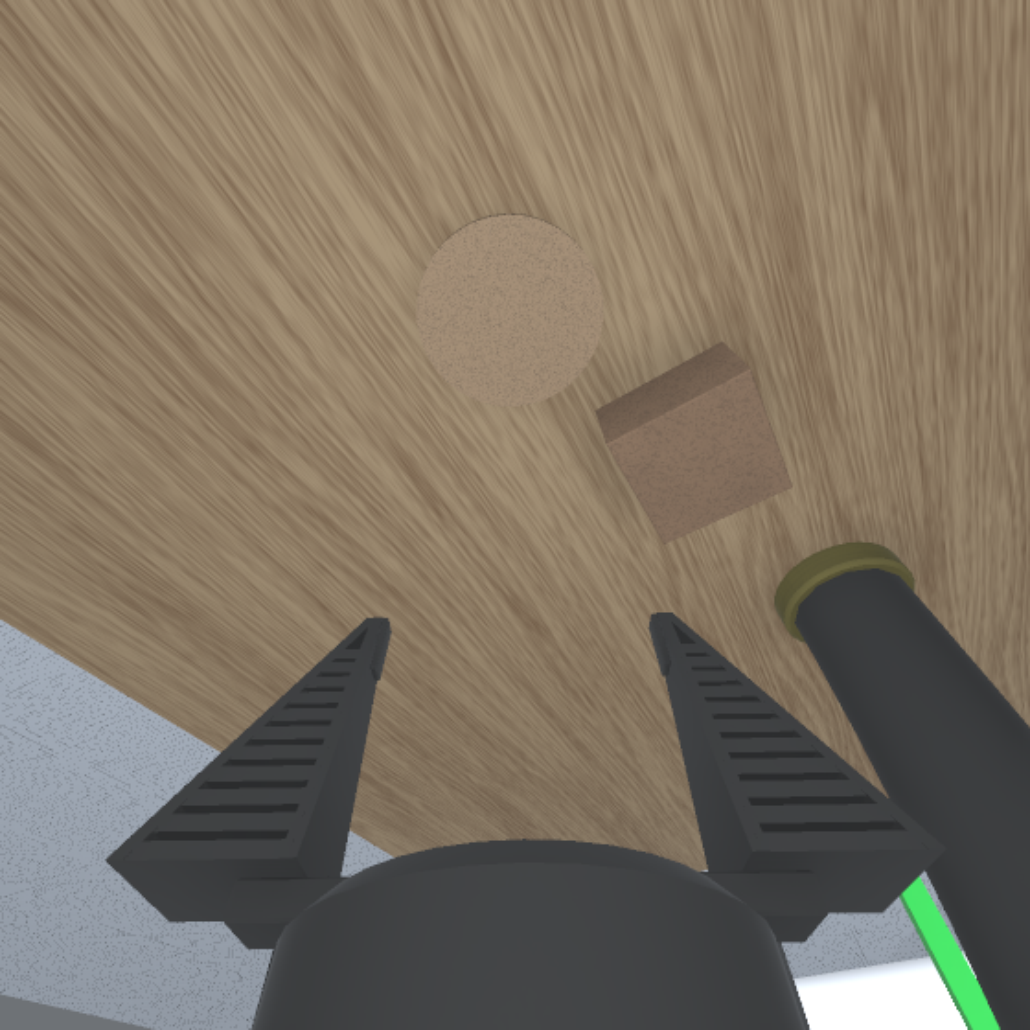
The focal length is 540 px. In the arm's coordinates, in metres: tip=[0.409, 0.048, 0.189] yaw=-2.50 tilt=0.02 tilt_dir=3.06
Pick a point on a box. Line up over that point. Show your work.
Box: pixel (696, 444)
Going straight down, the gripper lands at: (508, 358)
Error right in the image: about 0.096 m
Error up in the image: about -0.034 m
Image right, in the arm's axes = (cos(yaw), sin(yaw)) = (cos(-2.50), sin(-2.50)) = (-0.801, -0.598)
Image up, in the arm's axes = (-sin(yaw), cos(yaw)) = (0.598, -0.801)
Move = error right * image right + error up * image up = 0.096 * (-0.801, -0.598) + (-0.034) * (0.598, -0.801) = (-0.097, -0.030) m
New position = tip + move = (0.409, 0.048) + (-0.097, -0.030) = (0.312, 0.018) m
Distance to move = sqrt((-0.097)^2 + (-0.030)^2) = 0.102 m
Lined up before moving (within 0.02 m)? 0.102 >= 0.02, so no
